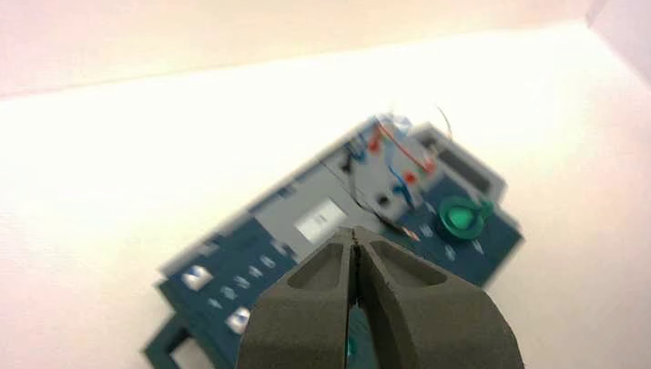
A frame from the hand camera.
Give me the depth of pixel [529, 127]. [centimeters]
61.4cm or so.

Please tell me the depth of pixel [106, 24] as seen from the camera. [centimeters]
Looks like 50.8cm.

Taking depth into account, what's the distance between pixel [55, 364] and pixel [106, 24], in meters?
Somewhere around 0.406m.

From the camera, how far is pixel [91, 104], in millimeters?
Pixel [91, 104] sits about 557mm away.

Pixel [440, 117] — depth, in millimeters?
It's about 606mm away.

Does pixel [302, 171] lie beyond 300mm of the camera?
yep

